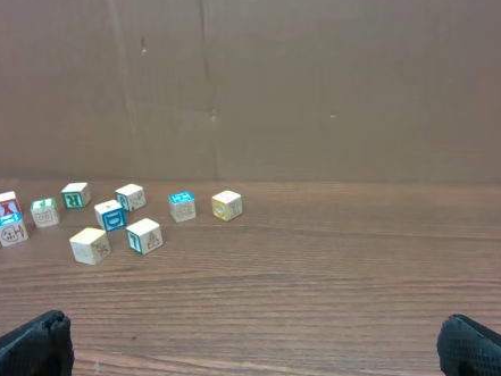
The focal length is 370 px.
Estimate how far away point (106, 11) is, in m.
0.563
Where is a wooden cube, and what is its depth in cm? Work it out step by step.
Pixel: (89, 243)
Endpoints: (74, 254), (107, 238)
Apparent size = √((107 - 74)² + (254 - 238)²) = 37 px
Physical size ≈ 4.1 cm
Distance = focal length × physical size / apparent size = 370 × 4.1 / 37 = 41.0 cm
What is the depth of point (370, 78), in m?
0.556
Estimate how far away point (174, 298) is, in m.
0.383
